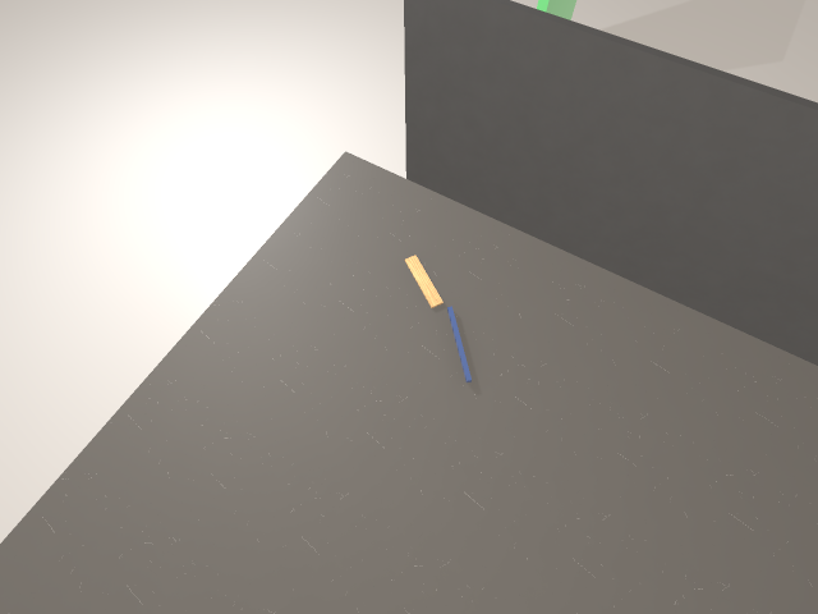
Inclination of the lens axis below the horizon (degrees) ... 63
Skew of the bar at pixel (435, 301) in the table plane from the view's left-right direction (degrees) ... 64
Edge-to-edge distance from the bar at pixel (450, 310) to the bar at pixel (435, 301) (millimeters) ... 16
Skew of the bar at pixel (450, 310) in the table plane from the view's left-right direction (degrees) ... 79
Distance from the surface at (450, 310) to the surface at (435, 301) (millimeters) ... 38
